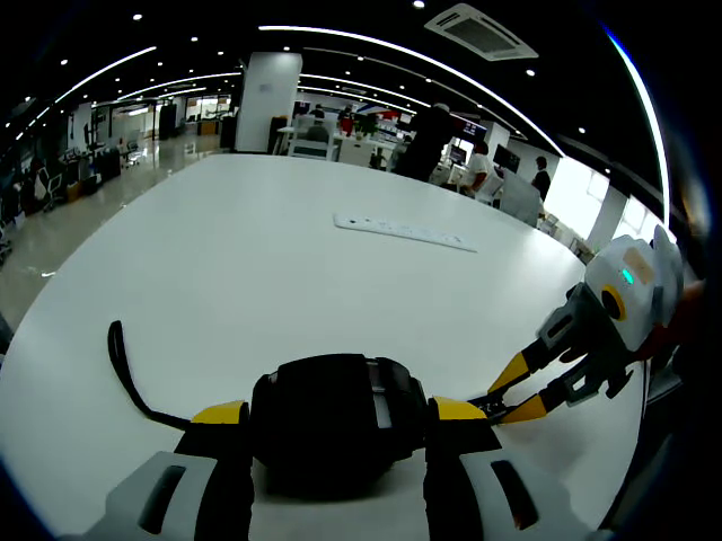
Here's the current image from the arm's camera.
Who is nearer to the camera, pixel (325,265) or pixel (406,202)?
pixel (325,265)
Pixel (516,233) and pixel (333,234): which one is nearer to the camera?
pixel (333,234)
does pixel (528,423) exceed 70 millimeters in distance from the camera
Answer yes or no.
yes
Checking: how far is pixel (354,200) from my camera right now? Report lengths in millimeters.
492 millimeters
